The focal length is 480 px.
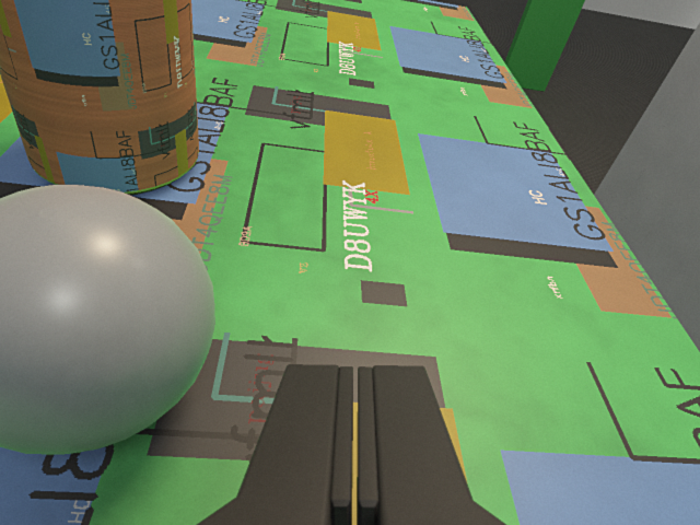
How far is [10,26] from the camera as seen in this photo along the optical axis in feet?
0.53

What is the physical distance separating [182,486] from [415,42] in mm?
409

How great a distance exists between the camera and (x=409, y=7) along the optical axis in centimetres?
51.2

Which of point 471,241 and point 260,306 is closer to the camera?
point 260,306

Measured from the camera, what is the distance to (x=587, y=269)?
9.06 inches

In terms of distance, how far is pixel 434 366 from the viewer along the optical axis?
173 mm

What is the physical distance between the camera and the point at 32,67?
0.557 ft

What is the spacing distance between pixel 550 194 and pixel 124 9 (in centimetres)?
22.6

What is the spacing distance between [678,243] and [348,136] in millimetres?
492

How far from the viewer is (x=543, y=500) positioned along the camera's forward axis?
5.67 inches

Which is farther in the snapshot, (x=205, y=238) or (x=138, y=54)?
(x=205, y=238)

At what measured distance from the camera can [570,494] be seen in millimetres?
147

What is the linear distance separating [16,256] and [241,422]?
0.257 feet

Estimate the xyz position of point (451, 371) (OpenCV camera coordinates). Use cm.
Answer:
(3.6, 3.9, 17.3)

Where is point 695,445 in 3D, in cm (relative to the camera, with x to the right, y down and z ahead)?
(11.9, 6.3, 16.7)

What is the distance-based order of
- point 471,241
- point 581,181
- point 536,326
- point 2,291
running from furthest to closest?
1. point 581,181
2. point 471,241
3. point 536,326
4. point 2,291

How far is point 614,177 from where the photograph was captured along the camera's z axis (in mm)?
707
